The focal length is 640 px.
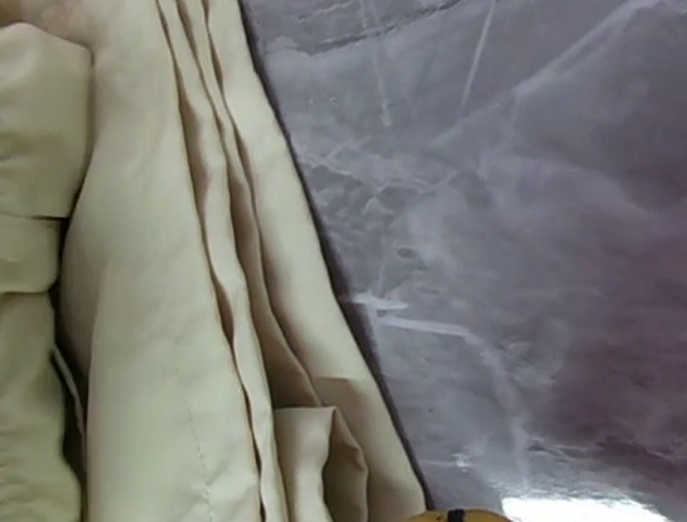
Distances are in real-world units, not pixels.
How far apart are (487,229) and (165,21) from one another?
0.093m

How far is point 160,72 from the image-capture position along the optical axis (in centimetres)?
14.0

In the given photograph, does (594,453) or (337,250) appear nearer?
(594,453)

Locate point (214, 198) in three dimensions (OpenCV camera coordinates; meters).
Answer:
(-0.028, -0.013, 0.133)

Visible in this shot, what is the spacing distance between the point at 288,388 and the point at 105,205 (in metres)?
0.067

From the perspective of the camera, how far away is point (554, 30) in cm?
9.2

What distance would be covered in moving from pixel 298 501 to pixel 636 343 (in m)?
0.074

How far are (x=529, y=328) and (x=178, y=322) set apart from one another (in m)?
0.077

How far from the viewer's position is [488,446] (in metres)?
0.112

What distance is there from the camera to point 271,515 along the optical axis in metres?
0.125

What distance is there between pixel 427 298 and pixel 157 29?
0.091 m

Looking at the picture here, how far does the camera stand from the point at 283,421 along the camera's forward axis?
126 millimetres

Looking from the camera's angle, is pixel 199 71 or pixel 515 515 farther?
pixel 199 71

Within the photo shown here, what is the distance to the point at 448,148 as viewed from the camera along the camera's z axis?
0.108m

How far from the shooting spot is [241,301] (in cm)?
13.0

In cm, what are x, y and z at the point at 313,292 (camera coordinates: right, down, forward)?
(-0.6, 0.6, 12.9)

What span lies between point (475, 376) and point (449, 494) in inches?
1.07

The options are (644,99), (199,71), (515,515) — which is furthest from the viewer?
(199,71)

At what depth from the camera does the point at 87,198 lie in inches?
6.23

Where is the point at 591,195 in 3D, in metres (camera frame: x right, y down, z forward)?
(0.038, -0.010, 0.093)

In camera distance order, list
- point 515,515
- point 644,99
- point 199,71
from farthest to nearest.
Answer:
1. point 199,71
2. point 515,515
3. point 644,99

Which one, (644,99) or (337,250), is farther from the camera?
(337,250)

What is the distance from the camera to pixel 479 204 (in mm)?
106
